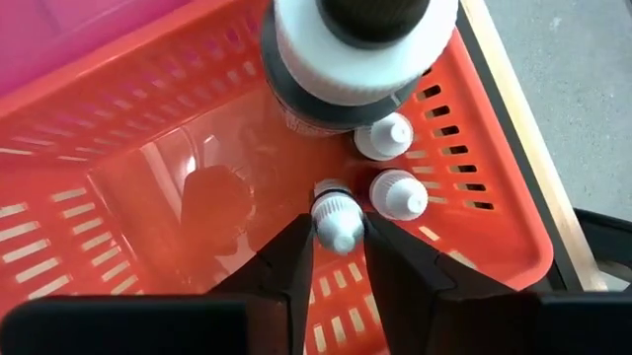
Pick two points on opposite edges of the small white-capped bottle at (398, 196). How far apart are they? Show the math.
Physical size ≈ 1.9 cm
Edge pixels: (378, 176), (418, 216)
Size in the image = √((418 - 378)² + (216 - 176)²) = 57 px
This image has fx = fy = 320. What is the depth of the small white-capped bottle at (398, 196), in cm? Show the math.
Depth = focal length × physical size / size in the image = 320 × 1.9 / 57 = 10.7 cm
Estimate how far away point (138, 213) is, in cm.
13.9
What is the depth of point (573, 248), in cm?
15.1
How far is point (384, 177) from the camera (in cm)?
11.0
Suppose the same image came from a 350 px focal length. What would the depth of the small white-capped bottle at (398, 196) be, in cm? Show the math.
Depth = focal length × physical size / size in the image = 350 × 1.9 / 57 = 11.7 cm
